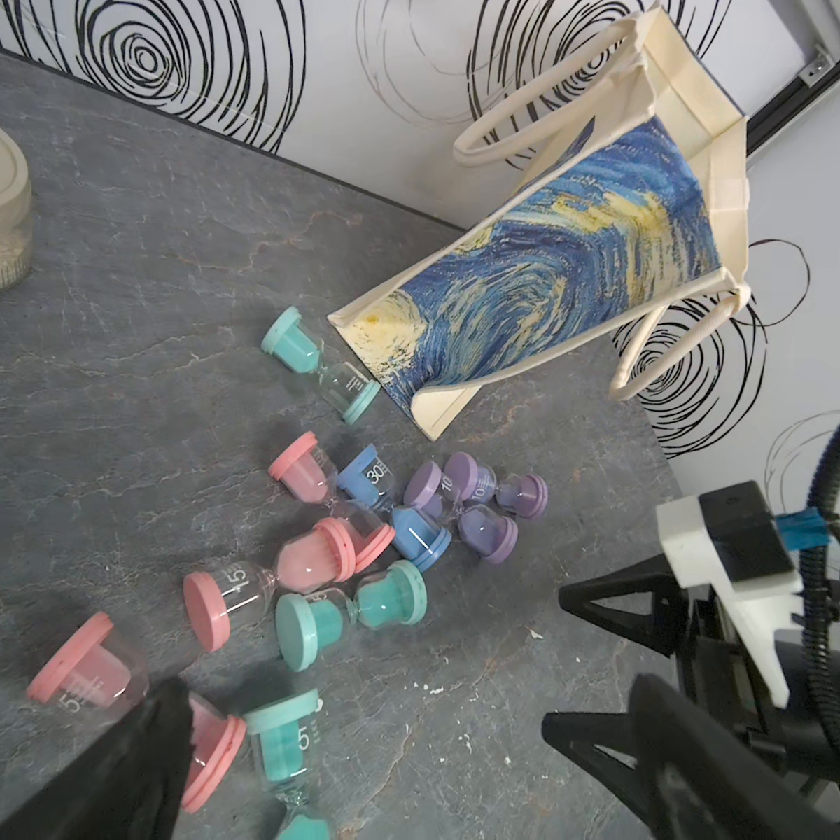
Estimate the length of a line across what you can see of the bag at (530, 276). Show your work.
Real size ≈ 44.6 cm
Opposite edges: (386, 390), (741, 112)
Size in the image = sqrt((741 - 386)^2 + (390 - 112)^2) = 451 px
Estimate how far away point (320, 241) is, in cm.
51.6
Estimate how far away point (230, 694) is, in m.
0.287
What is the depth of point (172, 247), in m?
0.404
